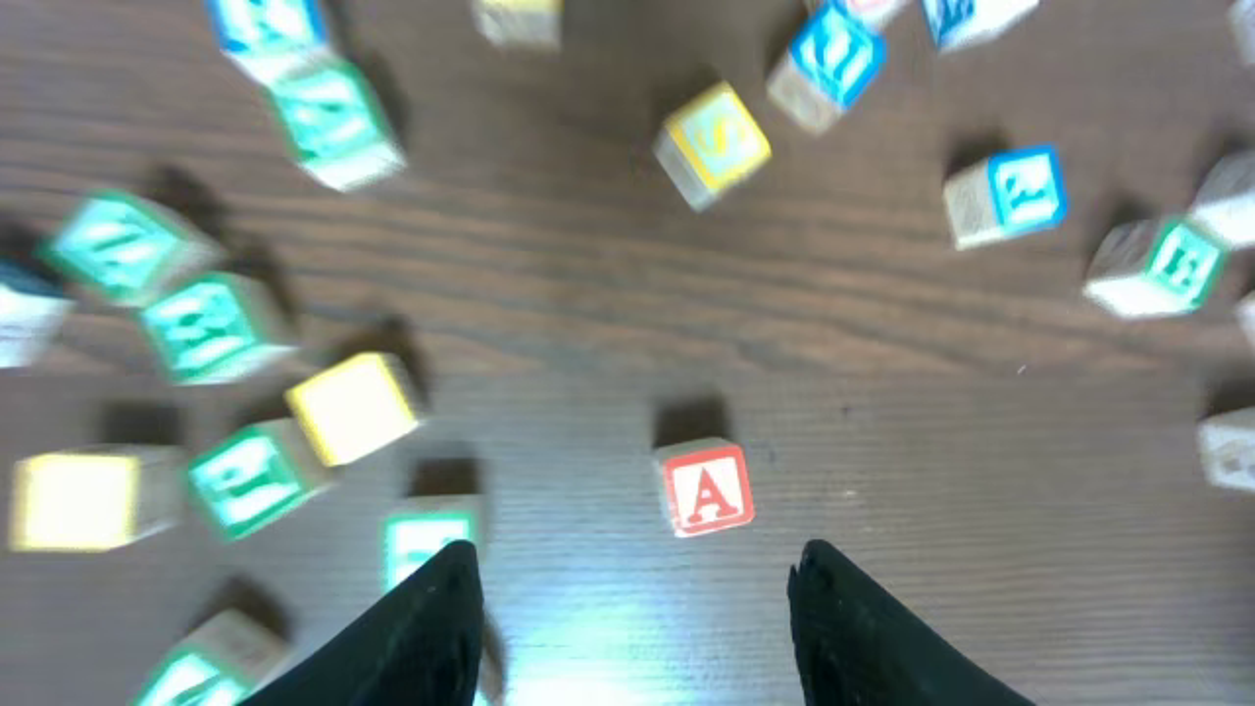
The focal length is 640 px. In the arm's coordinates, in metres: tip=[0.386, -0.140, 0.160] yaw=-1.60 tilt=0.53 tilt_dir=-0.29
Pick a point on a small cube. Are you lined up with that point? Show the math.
Small cube: at (128, 248)
Spot straight below the gripper: (569, 459)
Error right in the image ~ -0.149 m
Error up in the image ~ 0.073 m
Image right, in the arm's axes = (cos(yaw), sin(yaw)) = (cos(-1.60), sin(-1.60)) = (-0.029, -1.000)
Image up, in the arm's axes = (-sin(yaw), cos(yaw)) = (1.000, -0.029)
Move = error right * image right + error up * image up = -0.149 * (-0.029, -1.000) + 0.073 * (1.000, -0.029) = (0.077, 0.147) m
Target = tip + move = (0.386, -0.140) + (0.077, 0.147) = (0.463, 0.007) m
Length of the move = sqrt(0.077**2 + 0.147**2) = 0.166 m
Lined up (within 0.02 m)? 0.166 >= 0.02, so no
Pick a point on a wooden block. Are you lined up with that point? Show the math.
Wooden block: at (99, 497)
Spot straight below the gripper: (569, 459)
Error right in the image ~ -0.155 m
Error up in the image ~ -0.009 m
Image right, in the arm's axes = (cos(yaw), sin(yaw)) = (cos(-1.60), sin(-1.60)) = (-0.029, -1.000)
Image up, in the arm's axes = (-sin(yaw), cos(yaw)) = (1.000, -0.029)
Move = error right * image right + error up * image up = -0.155 * (-0.029, -1.000) + (-0.009) * (1.000, -0.029) = (-0.005, 0.155) m
Target = tip + move = (0.386, -0.140) + (-0.005, 0.155) = (0.381, 0.015) m
Length of the move = sqrt((-0.005)**2 + 0.155**2) = 0.155 m
Lined up (within 0.02 m)? 0.155 >= 0.02, so no
